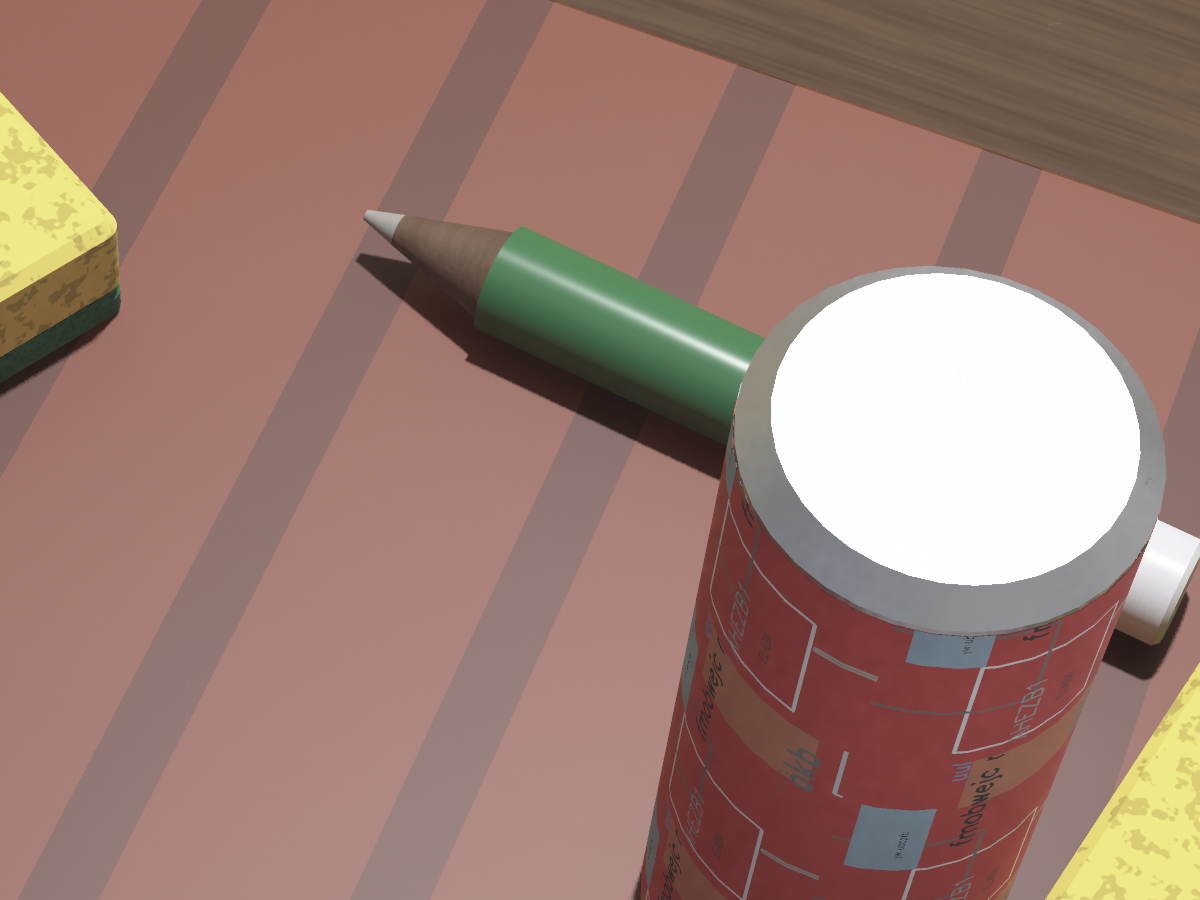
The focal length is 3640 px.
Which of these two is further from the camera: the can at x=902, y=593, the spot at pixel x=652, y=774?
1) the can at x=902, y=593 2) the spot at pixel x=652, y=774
2) the spot at pixel x=652, y=774

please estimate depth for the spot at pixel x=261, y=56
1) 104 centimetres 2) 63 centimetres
2) 63 centimetres

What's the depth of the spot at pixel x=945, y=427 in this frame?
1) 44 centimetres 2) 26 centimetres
1) 44 centimetres

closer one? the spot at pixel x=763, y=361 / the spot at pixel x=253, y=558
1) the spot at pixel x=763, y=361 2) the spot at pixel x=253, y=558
1) the spot at pixel x=763, y=361

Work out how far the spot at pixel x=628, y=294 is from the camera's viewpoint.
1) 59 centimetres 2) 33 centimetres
1) 59 centimetres

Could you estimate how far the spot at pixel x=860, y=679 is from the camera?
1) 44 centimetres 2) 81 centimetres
1) 44 centimetres

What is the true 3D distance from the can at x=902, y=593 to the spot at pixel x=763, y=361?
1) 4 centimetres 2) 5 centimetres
1) 4 centimetres

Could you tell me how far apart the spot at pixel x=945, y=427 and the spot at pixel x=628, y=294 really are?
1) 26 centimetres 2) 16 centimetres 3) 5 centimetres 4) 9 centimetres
2) 16 centimetres

